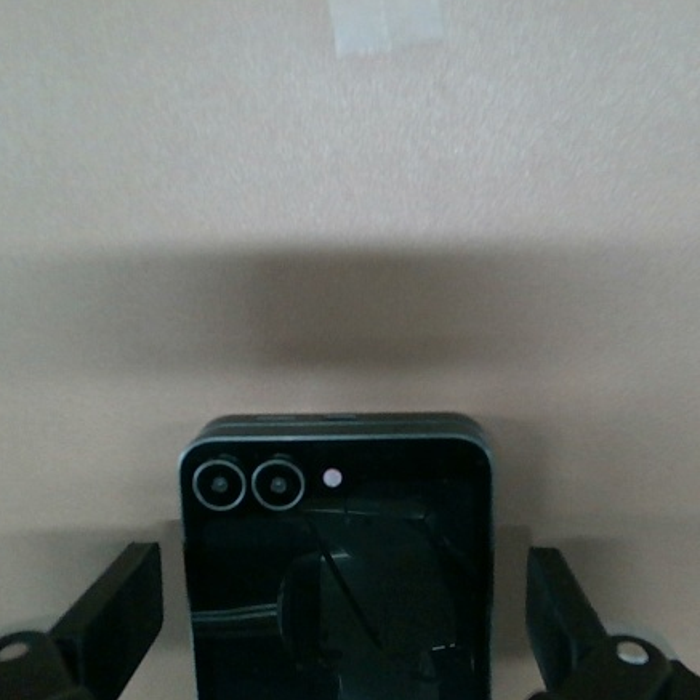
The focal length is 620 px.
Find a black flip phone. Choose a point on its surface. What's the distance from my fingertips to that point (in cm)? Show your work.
Where the fingertips would meet: pixel (345, 560), depth ≈ 16.4 cm
Black flip phone: pixel (338, 531), depth ≈ 13.7 cm
Forward = object depth − fingertip depth = 13.7 − 16.4 = -2.7 cm
Right of the fingertips ≈ 0.0 cm
Down from the fingertips ≈ -1.7 cm
Total distance = √(forward² + right² + down²) = √((-2.7)² + 0.0² + (-1.7)²) = 3.2 cm
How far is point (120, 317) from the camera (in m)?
0.145
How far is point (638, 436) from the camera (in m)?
0.151
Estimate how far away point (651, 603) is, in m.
0.159
